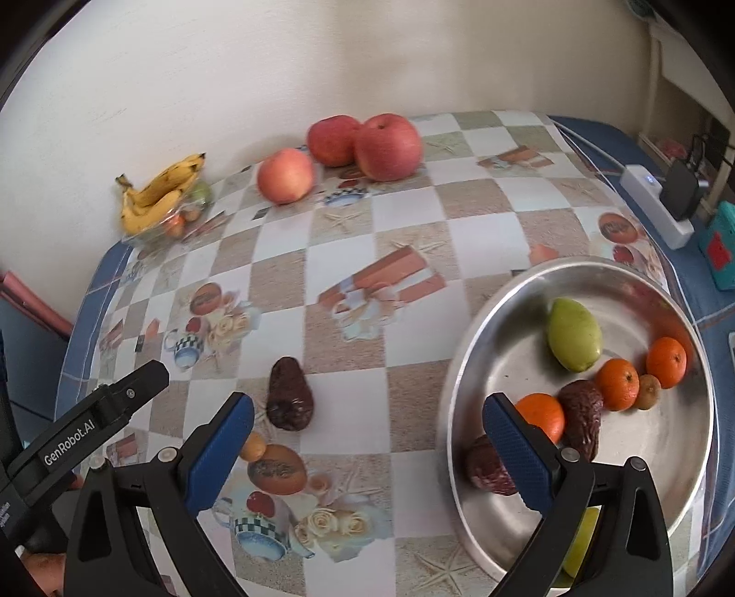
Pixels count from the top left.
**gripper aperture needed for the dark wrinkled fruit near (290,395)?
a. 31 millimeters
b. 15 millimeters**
a.

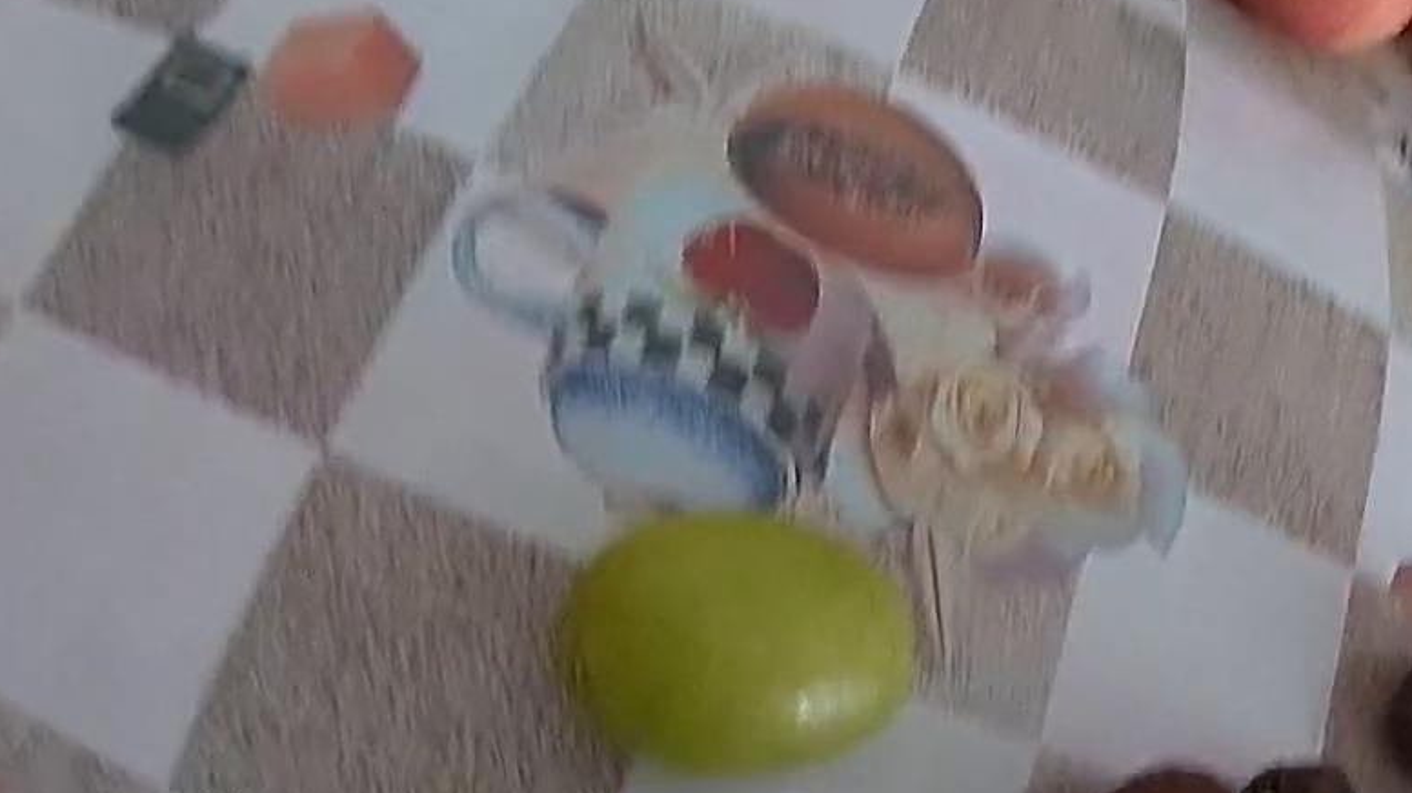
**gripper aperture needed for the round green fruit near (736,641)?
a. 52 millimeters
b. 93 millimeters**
a.

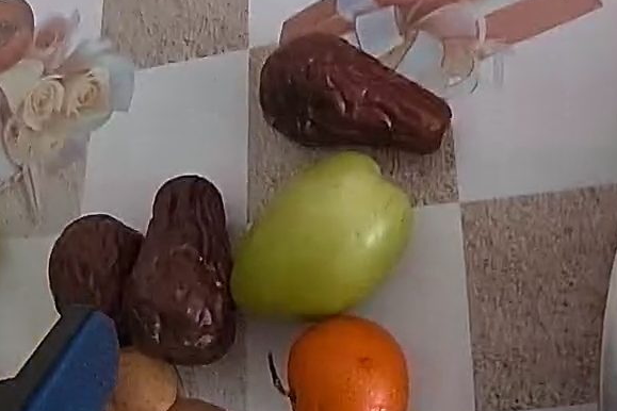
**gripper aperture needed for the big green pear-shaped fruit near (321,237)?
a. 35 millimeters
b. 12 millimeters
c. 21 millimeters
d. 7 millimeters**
a.

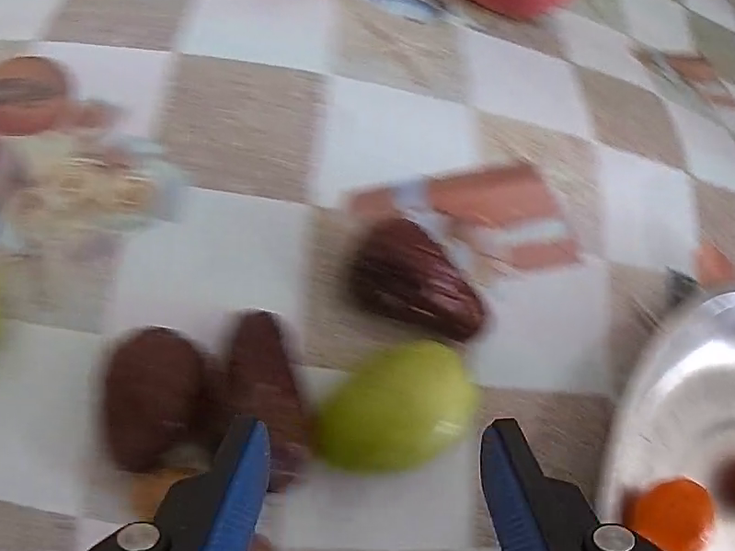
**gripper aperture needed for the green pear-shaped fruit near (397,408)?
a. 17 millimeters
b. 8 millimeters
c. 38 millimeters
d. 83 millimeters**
c.

